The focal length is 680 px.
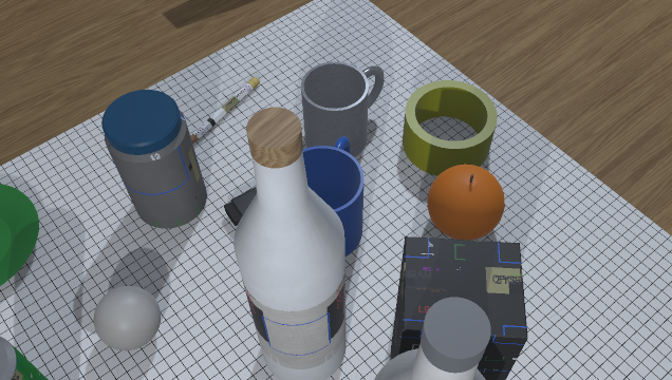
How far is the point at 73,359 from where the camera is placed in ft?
2.016

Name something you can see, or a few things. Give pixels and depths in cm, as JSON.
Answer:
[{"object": "ball", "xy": [127, 318], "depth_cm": 57.9}, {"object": "bottle", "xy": [292, 257], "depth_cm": 43.2}]

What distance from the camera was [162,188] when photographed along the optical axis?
2.081 ft

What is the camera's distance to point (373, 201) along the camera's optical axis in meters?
0.710

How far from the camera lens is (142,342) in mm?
593

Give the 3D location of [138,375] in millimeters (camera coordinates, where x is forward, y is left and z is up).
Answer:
(605, 175, -165)

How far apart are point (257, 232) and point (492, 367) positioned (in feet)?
0.600

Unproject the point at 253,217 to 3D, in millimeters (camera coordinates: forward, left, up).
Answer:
(431, 52, -18)

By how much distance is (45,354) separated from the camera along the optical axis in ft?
2.028

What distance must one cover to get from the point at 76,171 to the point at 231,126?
0.567 ft

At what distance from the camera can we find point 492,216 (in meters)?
0.637

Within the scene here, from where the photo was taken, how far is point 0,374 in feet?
1.537

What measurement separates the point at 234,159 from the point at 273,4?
1168mm

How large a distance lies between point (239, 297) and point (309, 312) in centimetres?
18.3

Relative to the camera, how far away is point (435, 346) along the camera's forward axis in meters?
0.298

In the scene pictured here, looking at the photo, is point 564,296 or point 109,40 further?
point 109,40
